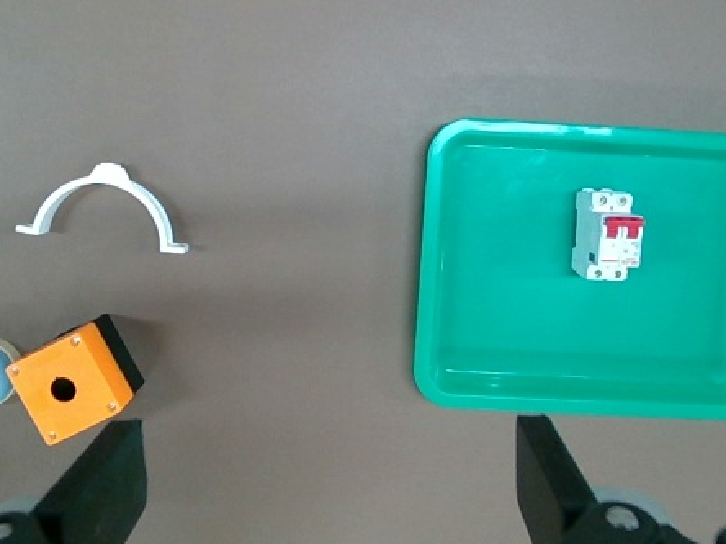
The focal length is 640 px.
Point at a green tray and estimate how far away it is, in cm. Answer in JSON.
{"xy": [515, 334], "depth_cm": 59.4}
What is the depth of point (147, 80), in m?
0.565
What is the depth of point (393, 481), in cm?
60.5
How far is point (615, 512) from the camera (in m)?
0.105
